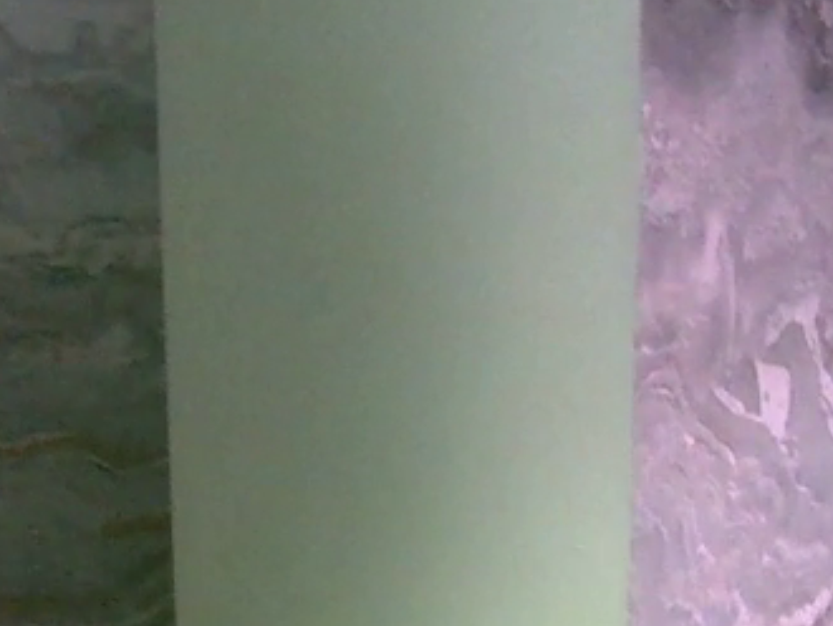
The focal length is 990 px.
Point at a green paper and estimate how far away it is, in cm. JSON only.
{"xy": [402, 1], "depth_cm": 5.0}
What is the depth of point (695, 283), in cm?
22.7
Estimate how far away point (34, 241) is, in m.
0.10
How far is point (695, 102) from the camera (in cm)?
21.3
